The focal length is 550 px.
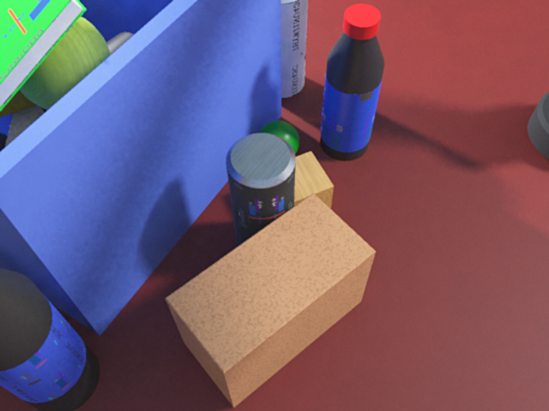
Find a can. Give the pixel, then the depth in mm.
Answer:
[260, 181], 404 mm

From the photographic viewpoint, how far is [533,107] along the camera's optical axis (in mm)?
622

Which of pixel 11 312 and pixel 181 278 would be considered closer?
pixel 11 312

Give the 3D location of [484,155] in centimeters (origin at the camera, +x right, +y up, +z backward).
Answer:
(22.2, 5.3, -58.5)

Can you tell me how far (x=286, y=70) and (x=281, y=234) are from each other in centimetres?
23.8

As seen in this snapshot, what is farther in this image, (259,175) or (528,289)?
(528,289)

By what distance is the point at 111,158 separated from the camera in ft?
1.248

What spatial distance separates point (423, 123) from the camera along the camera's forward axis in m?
0.610

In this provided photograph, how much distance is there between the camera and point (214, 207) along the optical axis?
55.2 centimetres

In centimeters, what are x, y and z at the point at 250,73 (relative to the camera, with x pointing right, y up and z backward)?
(-2.2, 12.1, -50.6)

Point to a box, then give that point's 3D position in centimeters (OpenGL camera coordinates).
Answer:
(272, 296), at (-0.2, -6.5, -39.6)

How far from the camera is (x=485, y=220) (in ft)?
1.772

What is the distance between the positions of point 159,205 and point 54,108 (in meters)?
0.153

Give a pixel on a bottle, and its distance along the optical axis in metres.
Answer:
(352, 86), 0.493 metres

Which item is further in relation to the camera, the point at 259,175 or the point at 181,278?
the point at 181,278

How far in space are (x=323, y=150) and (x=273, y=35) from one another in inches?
5.36

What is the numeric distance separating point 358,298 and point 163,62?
254 millimetres

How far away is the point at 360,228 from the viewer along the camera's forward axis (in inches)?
21.13

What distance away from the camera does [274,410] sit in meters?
0.443

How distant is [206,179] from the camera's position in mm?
524
